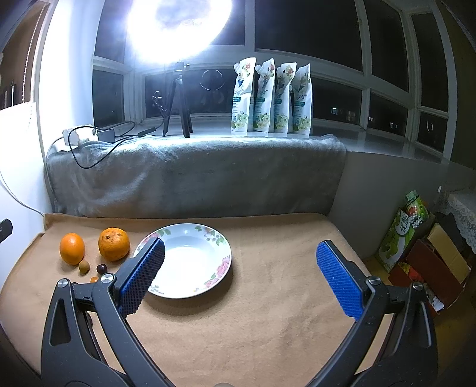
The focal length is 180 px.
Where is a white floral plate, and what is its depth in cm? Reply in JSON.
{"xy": [197, 261], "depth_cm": 30.8}
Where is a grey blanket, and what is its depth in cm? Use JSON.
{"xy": [157, 178], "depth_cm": 34.8}
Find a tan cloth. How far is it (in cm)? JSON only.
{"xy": [270, 325], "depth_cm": 20.0}
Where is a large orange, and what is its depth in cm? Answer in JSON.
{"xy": [114, 245], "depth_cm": 27.6}
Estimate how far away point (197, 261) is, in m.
0.308
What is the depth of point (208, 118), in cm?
101.9
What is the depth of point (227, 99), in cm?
103.3
